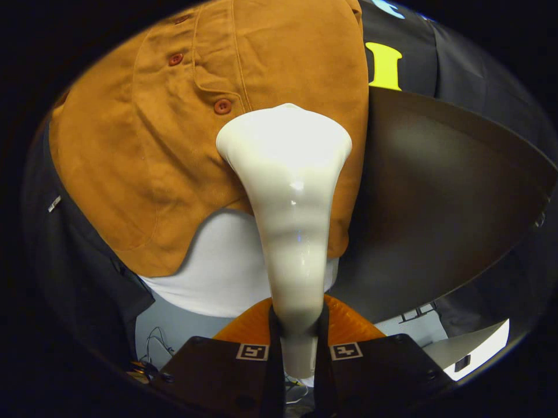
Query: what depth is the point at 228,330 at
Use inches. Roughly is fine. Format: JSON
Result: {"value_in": 3}
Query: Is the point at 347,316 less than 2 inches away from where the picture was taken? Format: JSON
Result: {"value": false}
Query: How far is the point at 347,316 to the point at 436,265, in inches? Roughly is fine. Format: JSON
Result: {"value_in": 3}
